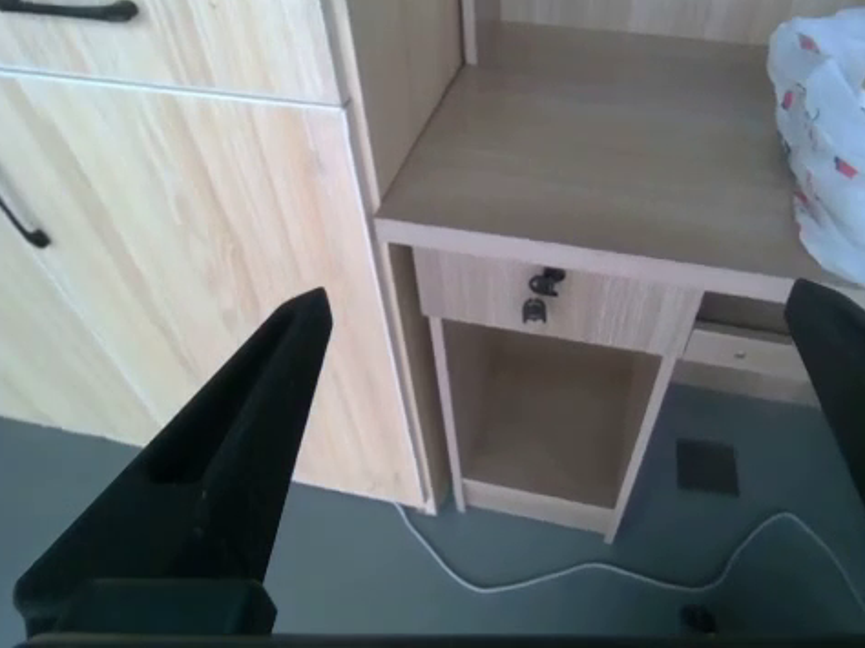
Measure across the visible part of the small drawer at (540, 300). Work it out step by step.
Real size ≈ 28.4 cm
Edge pixels: (418, 282), (692, 324)
Size in the image = sqrt((692 - 418)^2 + (324 - 282)^2) = 277 px
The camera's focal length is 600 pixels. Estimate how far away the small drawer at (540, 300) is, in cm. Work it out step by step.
Depth = focal length * real size / size in the image = 600 * 28.4 / 277 = 61.5 cm
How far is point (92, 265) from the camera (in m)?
0.697
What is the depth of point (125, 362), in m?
0.848
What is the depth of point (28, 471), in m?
1.096
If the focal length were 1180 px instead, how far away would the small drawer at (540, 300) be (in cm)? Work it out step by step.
Depth = focal length * real size / size in the image = 1180 * 28.4 / 277 = 121.0 cm
